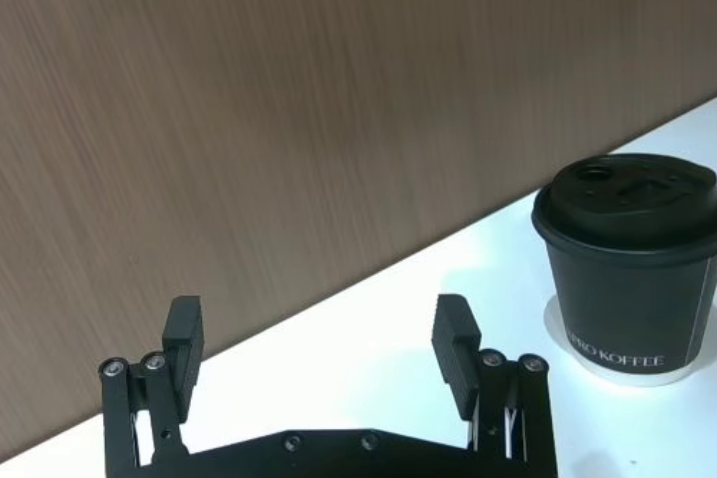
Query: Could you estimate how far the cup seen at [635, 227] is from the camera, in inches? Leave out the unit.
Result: 10.0
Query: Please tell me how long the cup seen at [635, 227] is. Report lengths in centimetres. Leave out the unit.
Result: 12.1
